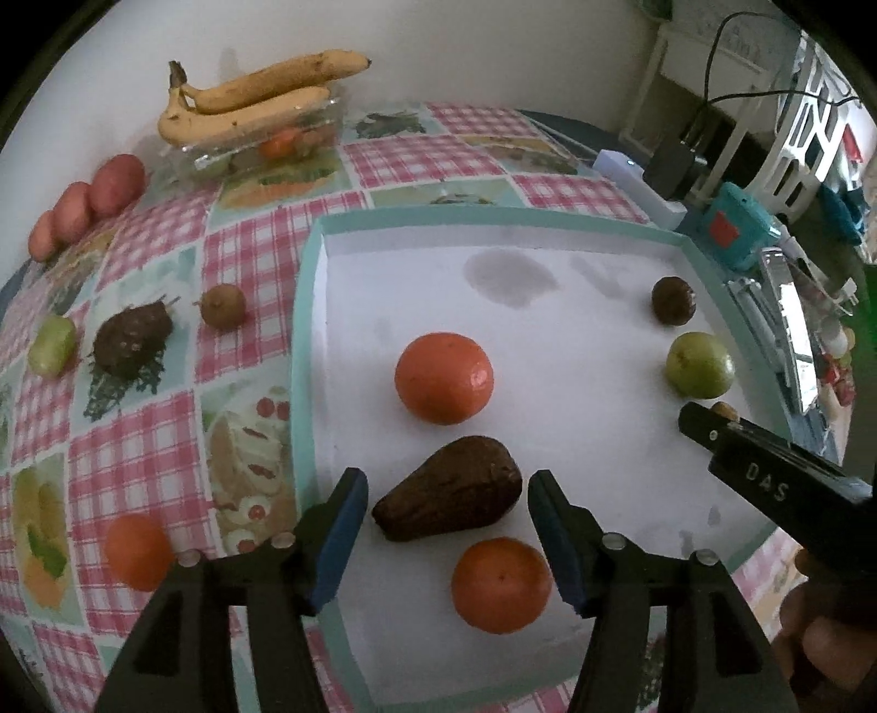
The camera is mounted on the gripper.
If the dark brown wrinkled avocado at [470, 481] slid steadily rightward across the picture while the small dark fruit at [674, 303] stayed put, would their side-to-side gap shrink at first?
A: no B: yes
B
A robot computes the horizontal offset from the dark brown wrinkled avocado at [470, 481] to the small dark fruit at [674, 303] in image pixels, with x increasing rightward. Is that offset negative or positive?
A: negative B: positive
B
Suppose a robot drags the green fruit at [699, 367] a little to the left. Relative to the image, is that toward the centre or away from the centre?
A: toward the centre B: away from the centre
A
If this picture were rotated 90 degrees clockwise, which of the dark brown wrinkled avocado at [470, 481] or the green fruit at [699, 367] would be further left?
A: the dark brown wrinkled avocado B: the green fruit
A
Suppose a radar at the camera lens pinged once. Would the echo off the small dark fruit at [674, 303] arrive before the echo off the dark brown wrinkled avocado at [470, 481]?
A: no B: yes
A
